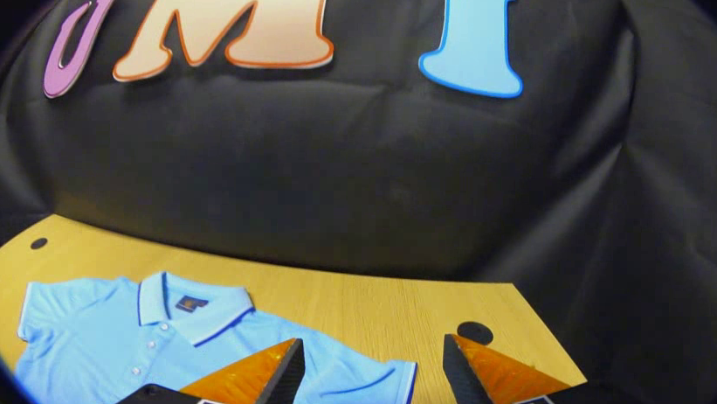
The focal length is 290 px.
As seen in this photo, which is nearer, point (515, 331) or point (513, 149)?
point (515, 331)

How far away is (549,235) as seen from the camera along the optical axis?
47.7cm

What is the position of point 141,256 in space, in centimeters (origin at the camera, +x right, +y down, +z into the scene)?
(-39.1, 10.1, 37.7)

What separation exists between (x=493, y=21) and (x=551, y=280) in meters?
0.62

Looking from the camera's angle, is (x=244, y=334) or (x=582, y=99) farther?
(x=582, y=99)

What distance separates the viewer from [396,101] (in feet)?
1.17

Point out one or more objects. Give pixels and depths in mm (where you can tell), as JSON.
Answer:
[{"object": "pale wooden bench", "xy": [376, 309], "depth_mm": 362}, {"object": "light-blue short-sleeved polo shirt", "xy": [113, 335]}]

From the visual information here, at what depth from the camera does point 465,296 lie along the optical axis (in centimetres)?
40.4

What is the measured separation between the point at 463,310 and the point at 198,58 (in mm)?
575

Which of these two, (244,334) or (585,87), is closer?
(244,334)

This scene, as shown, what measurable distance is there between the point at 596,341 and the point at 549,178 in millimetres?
596

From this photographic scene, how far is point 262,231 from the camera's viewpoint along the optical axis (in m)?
0.42

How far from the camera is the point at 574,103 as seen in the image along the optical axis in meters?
0.38

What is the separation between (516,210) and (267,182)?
0.42 metres

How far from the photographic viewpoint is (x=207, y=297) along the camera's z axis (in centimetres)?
32.8

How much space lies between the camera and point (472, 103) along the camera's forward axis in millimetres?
363

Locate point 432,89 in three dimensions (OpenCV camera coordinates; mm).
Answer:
(101, -180, 354)

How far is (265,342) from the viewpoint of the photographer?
0.27 m
